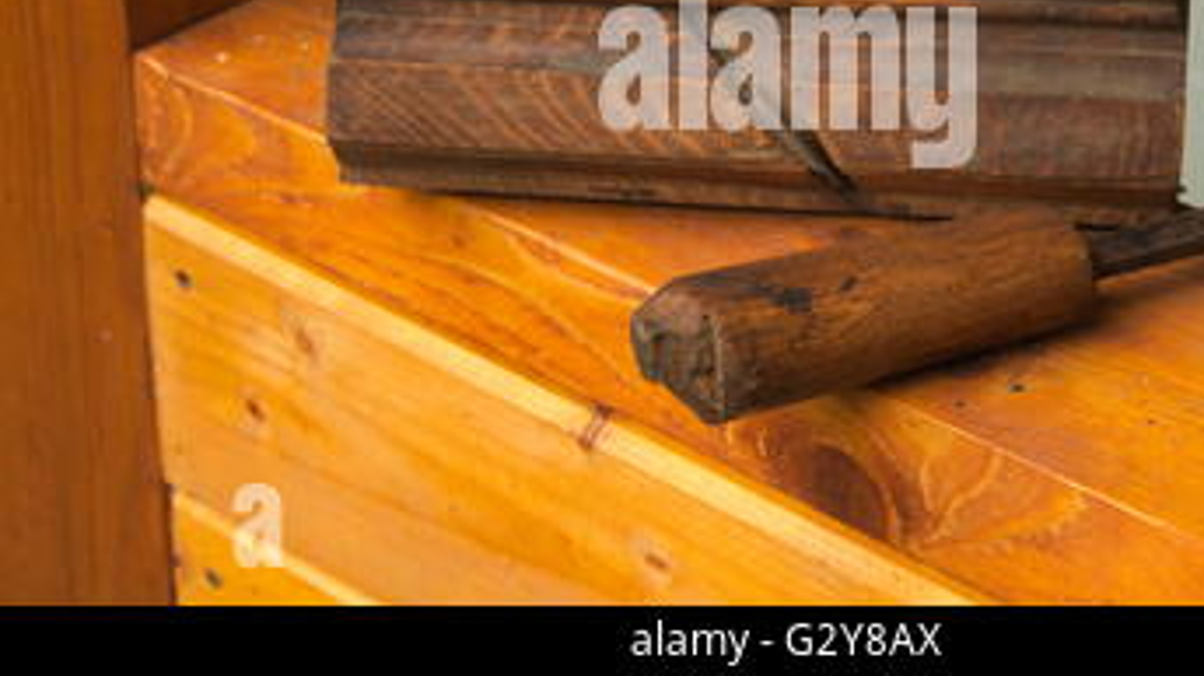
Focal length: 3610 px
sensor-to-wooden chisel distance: 92.6cm
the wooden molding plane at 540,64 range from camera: 98.6cm
